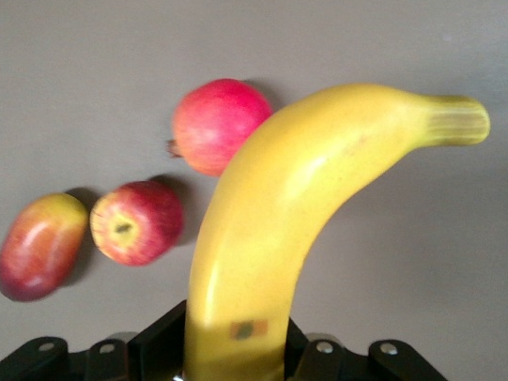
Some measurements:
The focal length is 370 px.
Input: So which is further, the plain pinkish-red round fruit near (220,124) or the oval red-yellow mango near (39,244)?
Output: the oval red-yellow mango
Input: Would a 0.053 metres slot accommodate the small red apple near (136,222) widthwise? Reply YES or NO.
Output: NO
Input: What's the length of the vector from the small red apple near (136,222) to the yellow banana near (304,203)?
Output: 0.207 metres
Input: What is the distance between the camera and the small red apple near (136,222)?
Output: 0.283 metres
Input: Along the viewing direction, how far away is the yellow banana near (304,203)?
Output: 0.106 metres
